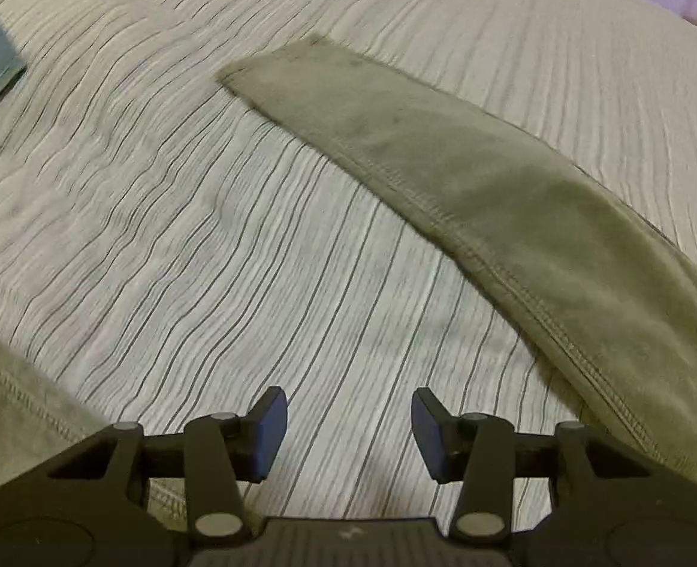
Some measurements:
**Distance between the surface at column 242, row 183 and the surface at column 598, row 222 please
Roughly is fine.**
277 millimeters

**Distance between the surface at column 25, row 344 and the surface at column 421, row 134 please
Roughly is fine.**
333 millimeters

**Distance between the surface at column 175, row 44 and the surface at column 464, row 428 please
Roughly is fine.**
434 millimeters

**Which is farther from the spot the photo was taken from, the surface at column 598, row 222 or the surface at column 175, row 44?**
The surface at column 175, row 44

